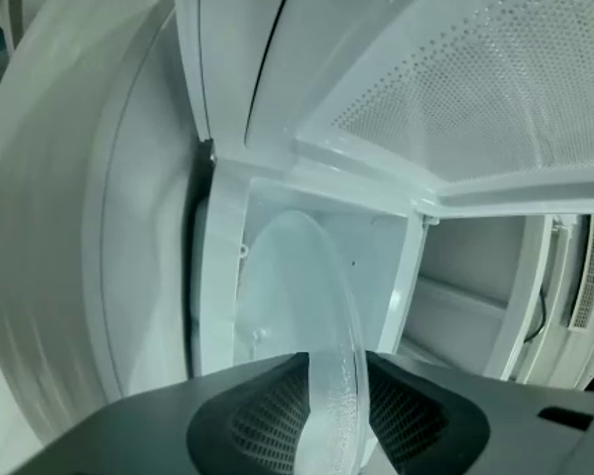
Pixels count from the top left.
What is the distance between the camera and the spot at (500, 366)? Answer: 17 cm
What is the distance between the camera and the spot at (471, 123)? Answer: 7 cm
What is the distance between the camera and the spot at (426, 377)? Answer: 6 cm
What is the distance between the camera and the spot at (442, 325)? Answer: 29 cm
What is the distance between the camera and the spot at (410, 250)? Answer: 21 cm
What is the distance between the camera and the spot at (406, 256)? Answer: 21 cm
